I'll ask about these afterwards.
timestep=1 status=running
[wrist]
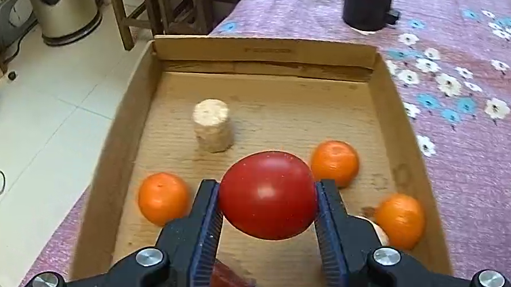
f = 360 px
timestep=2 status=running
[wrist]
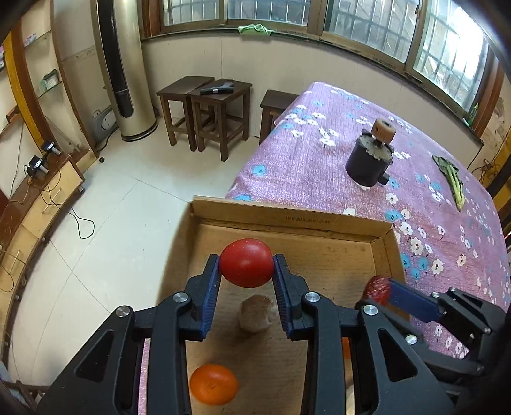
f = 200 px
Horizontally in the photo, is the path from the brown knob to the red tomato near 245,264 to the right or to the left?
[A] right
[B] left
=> B
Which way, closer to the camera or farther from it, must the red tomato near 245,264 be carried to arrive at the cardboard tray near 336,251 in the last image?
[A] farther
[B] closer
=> A
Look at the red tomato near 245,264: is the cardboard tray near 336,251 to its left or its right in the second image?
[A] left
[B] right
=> B
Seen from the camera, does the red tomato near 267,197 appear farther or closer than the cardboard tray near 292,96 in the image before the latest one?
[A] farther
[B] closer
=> B
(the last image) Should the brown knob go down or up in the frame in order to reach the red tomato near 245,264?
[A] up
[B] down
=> B
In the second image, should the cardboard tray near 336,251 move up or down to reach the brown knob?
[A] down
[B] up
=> B
